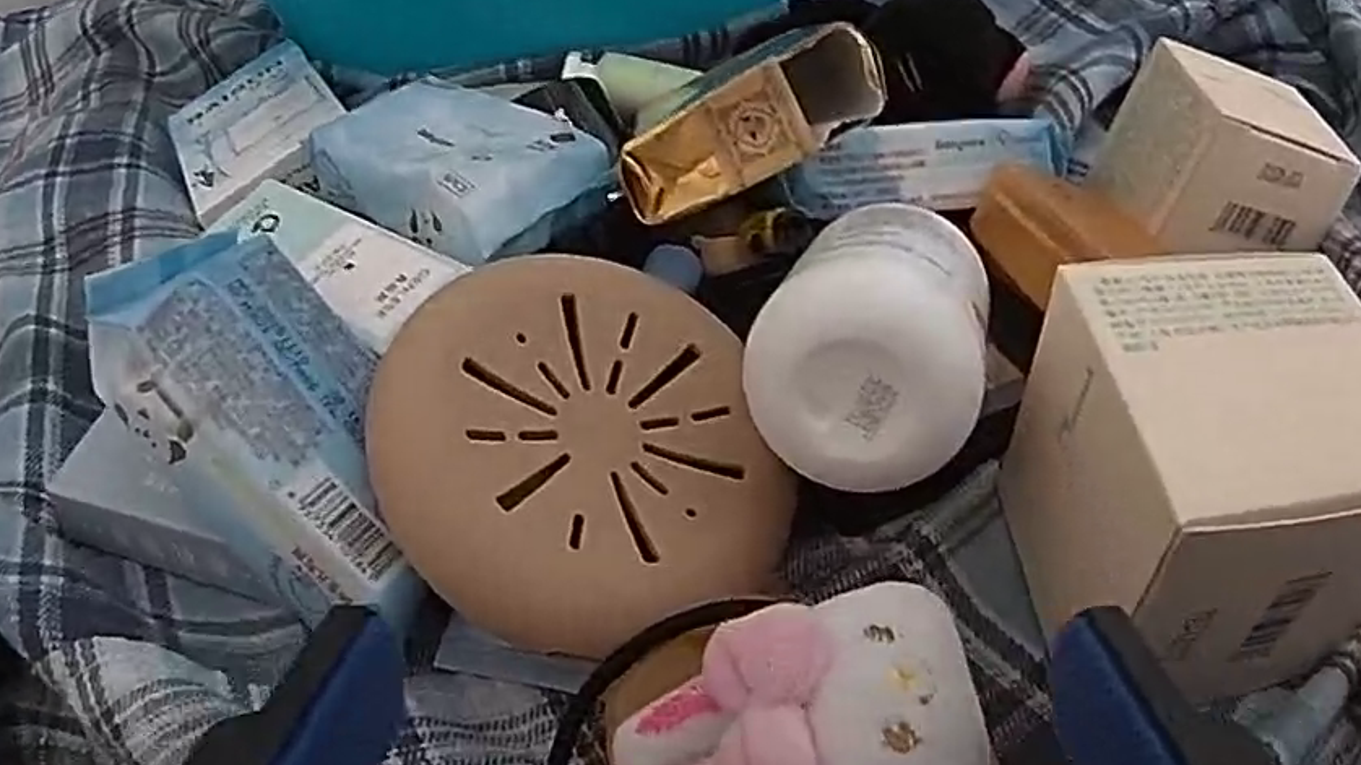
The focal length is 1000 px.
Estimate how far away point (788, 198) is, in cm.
23.7
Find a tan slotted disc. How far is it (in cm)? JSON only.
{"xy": [567, 458], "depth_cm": 17.4}
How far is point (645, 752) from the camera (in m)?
0.13
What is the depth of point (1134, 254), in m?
0.21
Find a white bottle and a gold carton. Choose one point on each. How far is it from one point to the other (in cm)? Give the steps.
White bottle: pixel (868, 345), depth ~ 15.1 cm
Gold carton: pixel (754, 133), depth ~ 19.9 cm
Offset in the image plane ~ 4.6 cm
Depth offset = 19.9 - 15.1 = 4.8 cm
Total distance = sqrt(offset in the image plane**2 + depth offset**2) = sqrt(4.6**2 + 4.8**2) = 6.6 cm
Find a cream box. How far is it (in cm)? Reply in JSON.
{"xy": [1217, 442], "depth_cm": 13.0}
